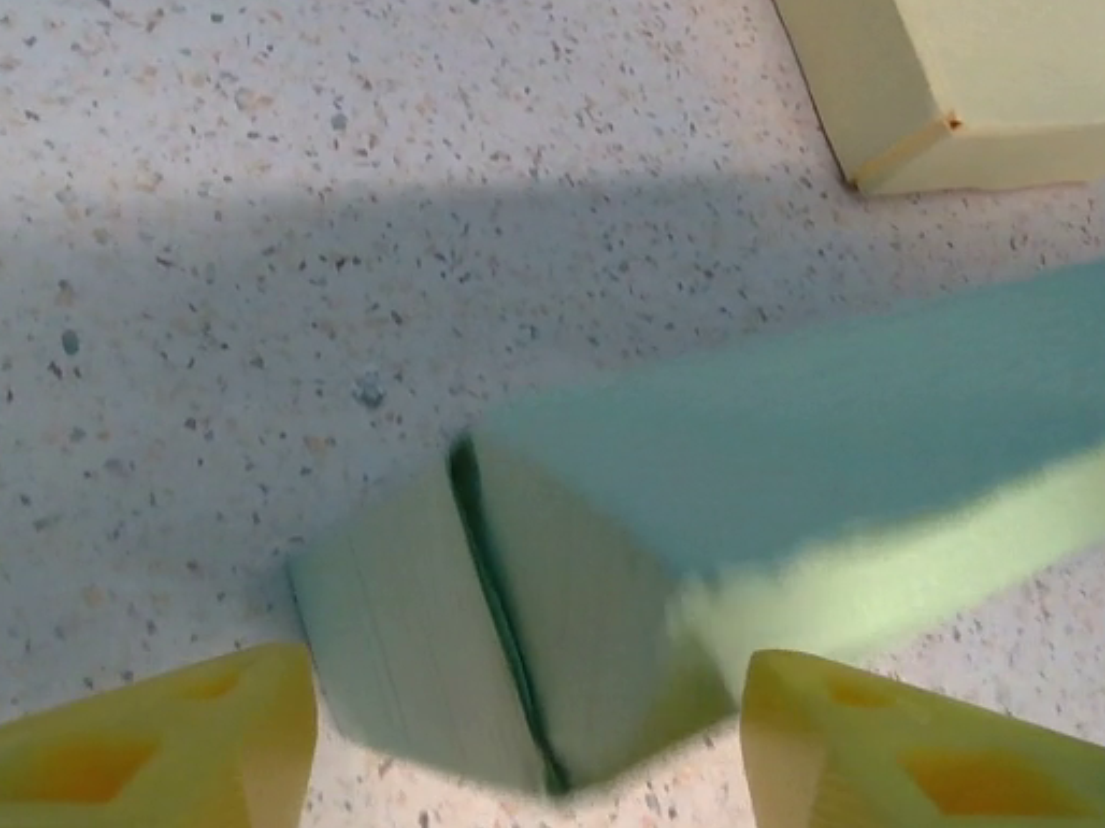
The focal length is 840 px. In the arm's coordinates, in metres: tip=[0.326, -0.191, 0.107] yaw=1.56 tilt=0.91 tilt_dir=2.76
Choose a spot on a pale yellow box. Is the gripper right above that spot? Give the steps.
Pale yellow box: at (979, 29)
Spot straight below the gripper: (421, 690)
Error right in the picture ~ 0.179 m
Error up in the picture ~ 0.201 m
Picture right, in the arm's axes = (cos(yaw), sin(yaw)) = (cos(1.56), sin(1.56)) = (0.011, 1.000)
Picture up, in the arm's axes = (-sin(yaw), cos(yaw)) = (-1.000, 0.011)
Move = error right * picture right + error up * picture up = 0.179 * (0.011, 1.000) + 0.201 * (-1.000, 0.011) = (-0.199, 0.181) m
New position = tip + move = (0.326, -0.191) + (-0.199, 0.181) = (0.127, -0.010) m
Length of the move = sqrt((-0.199)**2 + 0.181**2) = 0.269 m
Lined up (within 0.02 m)? 0.269 >= 0.02, so no
